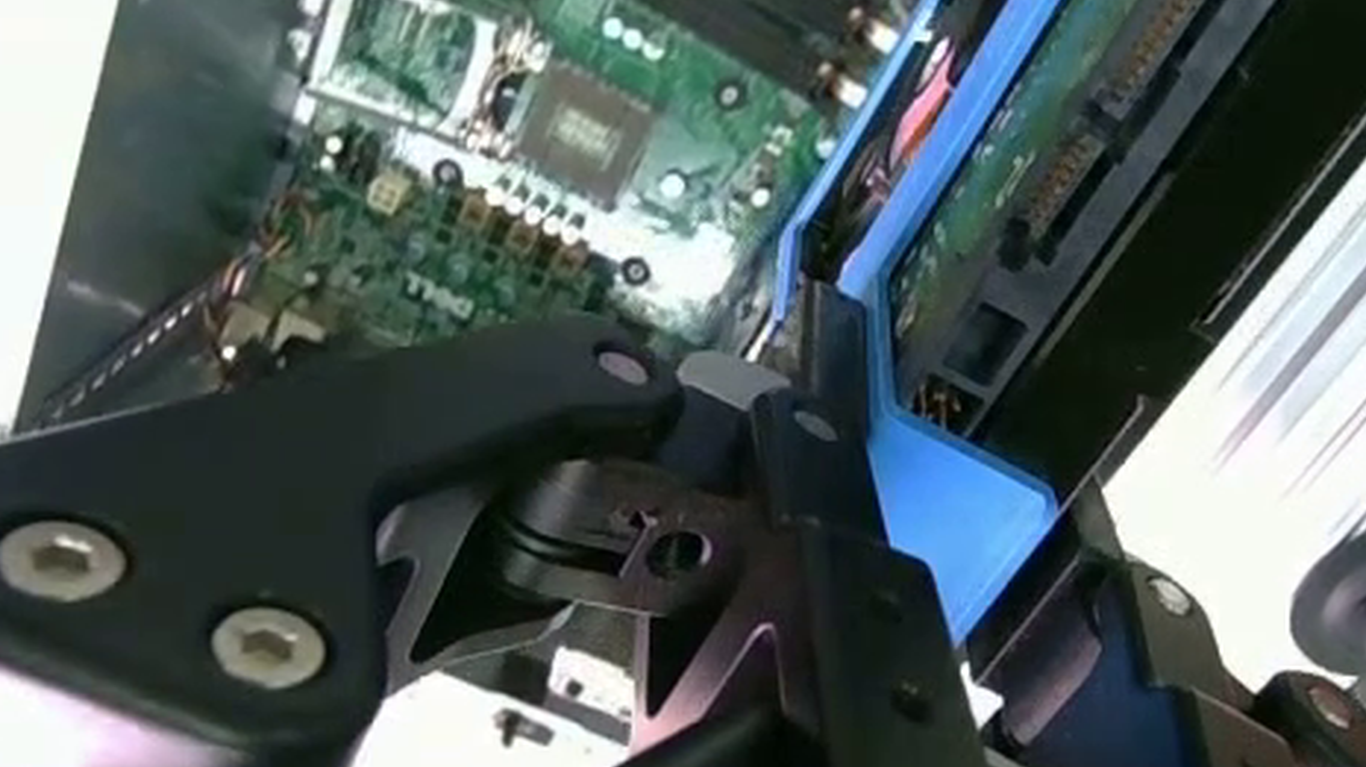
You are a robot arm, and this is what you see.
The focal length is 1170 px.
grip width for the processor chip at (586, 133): 1.6 inches
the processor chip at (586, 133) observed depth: 16.1 inches
